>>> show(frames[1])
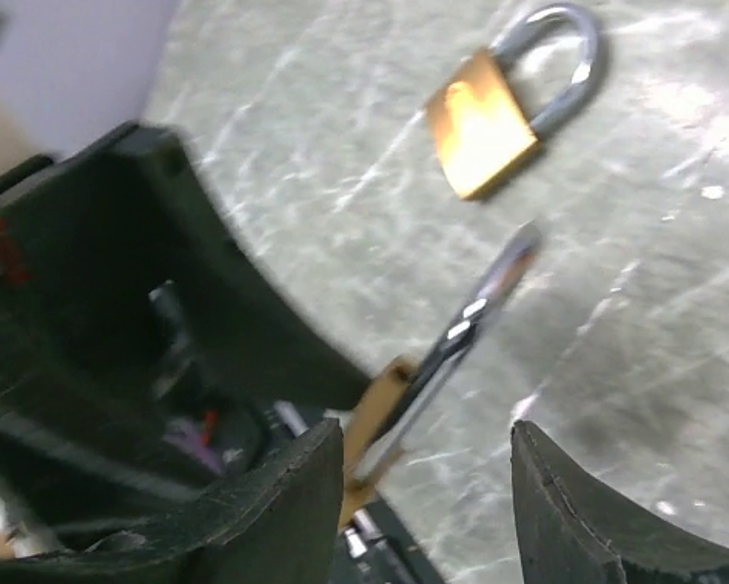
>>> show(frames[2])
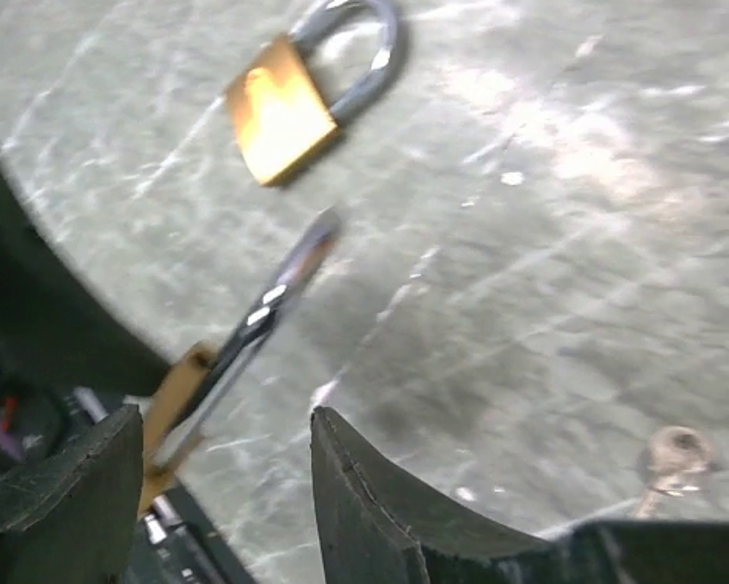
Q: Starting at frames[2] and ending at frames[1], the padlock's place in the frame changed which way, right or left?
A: Right.
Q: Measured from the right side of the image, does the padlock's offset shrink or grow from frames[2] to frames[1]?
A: Shrink.
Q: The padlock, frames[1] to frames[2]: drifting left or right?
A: Left.
